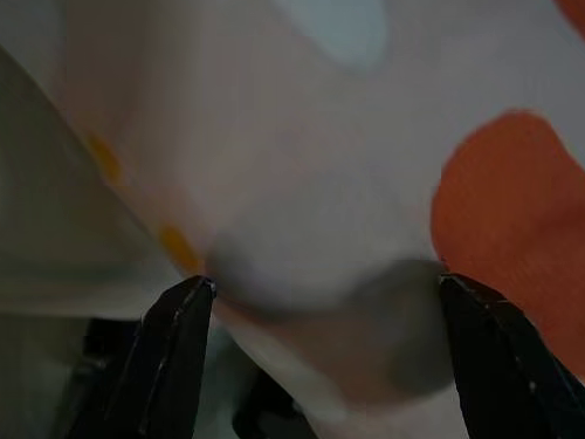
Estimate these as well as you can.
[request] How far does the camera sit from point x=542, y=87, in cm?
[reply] roughly 11.6 cm
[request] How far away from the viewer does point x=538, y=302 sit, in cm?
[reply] roughly 11.3 cm
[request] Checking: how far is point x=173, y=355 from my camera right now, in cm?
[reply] roughly 8.1 cm
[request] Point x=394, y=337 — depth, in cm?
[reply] roughly 10.7 cm
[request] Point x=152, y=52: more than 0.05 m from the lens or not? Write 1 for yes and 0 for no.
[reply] 1
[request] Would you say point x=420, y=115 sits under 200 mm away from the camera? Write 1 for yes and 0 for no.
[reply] 1
